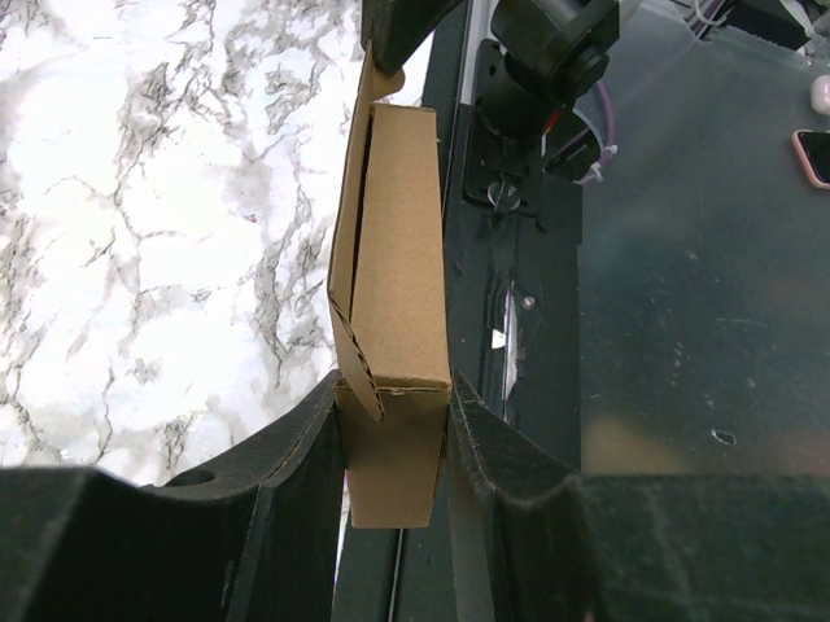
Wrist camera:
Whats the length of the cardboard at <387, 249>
It's 15.8 cm long.
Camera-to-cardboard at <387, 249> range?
Its depth is about 13.6 cm.
